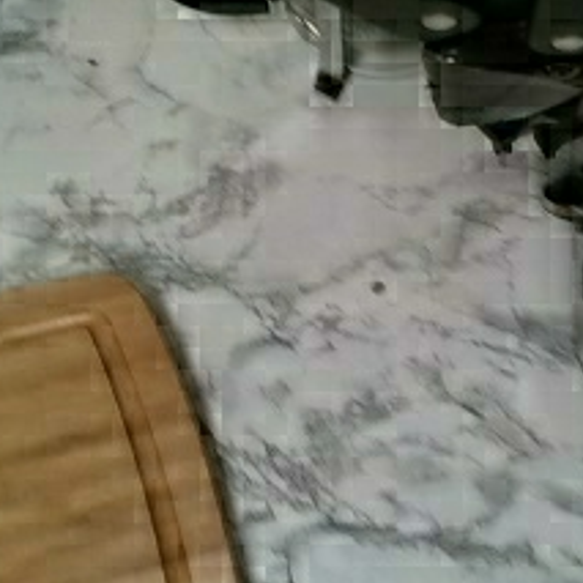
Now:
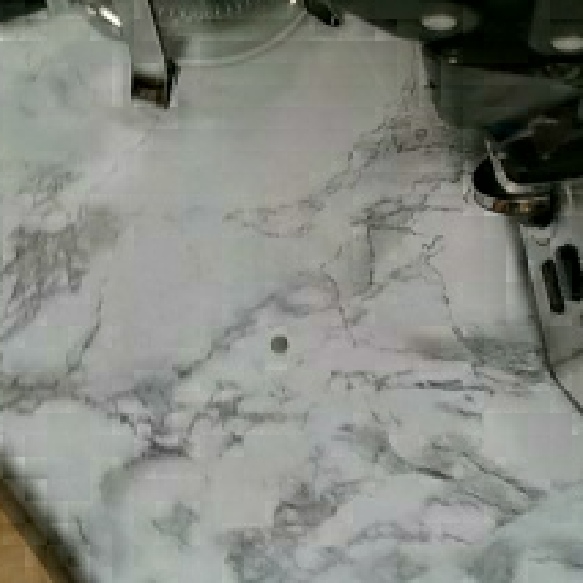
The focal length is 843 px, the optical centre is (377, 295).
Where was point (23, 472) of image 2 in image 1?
[180, 330]
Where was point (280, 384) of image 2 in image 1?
[371, 316]
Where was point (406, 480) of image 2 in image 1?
[447, 408]
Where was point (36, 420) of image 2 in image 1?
[198, 297]
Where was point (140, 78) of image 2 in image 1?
[322, 75]
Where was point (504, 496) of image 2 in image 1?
[519, 440]
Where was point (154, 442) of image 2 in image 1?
[273, 333]
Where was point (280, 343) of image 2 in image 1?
[378, 287]
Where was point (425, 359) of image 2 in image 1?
[484, 325]
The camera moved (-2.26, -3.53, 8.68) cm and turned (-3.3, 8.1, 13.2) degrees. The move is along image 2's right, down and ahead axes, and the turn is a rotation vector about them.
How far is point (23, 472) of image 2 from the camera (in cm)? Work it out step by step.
Match in image 1: (180, 330)
Lens distortion: small
With the camera's turn undone = (180, 330) rotated by (3.3, -8.1, -13.2) degrees = (59, 342)
Parallax in y = 342 − 472 = -130 px
Pixels from centre = 342 − 295 = 47 px
Depth = (focal length × move down − pixels from centre × move ahead) / parallax = (843 × (-3.53) − 47 × 8.68) / (-130) = (-2975.79 − 407.96) / (-130) = -3383.75 / (-130) = 26.0 cm
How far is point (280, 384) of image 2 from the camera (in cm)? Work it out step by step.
Match in image 1: (371, 316)
Lens distortion: small
With the camera's turn undone = (371, 316) rotated by (3.3, -8.1, -13.2) degrees = (251, 282)
Parallax in y = 282 − 384 = -102 px
Pixels from centre = 282 − 295 = -13 px
Depth = (focal length × move down − pixels from centre × move ahead) / parallax = (843 × (-3.53) − (-13) × 8.68) / (-102) = (-2975.79 − (-112.84)) / (-102) = -2862.95 / (-102) = 28.1 cm
